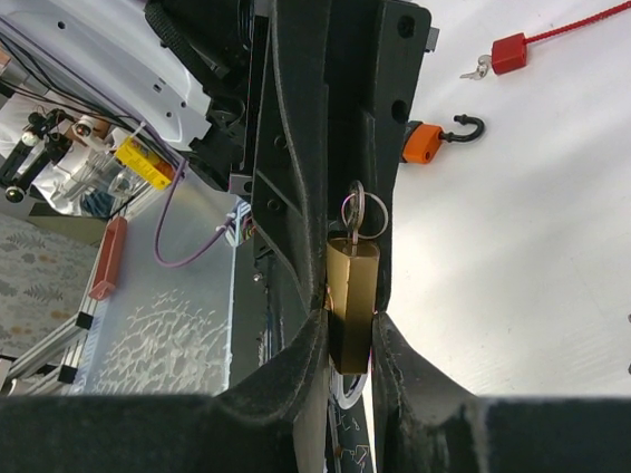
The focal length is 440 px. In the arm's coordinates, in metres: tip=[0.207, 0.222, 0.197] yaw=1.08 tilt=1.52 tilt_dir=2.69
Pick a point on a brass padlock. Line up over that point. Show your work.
Brass padlock: pixel (353, 263)
Where the gripper would land: (528, 440)
Gap right in the picture ≈ 0.015 m (as if seen from straight overhead; perspective puts the point's pixel left of the landing spot)
Gap up in the picture ≈ 0.006 m
Picture right, in the arm's axes = (cos(yaw), sin(yaw)) = (cos(1.08), sin(1.08)) = (0.471, 0.882)
Picture up, in the arm's axes = (-sin(yaw), cos(yaw)) = (-0.882, 0.471)
Move = gap right * picture right + gap up * picture up = 0.015 * (0.471, 0.882) + 0.006 * (-0.882, 0.471) = (0.002, 0.016) m
Goal = tip + move = (0.207, 0.222) + (0.002, 0.016) = (0.209, 0.238) m
Distance to move = sqrt(0.002^2 + 0.016^2) = 0.016 m
Lined up to begin with (within 0.02 m)? 0.016 < 0.02, so yes
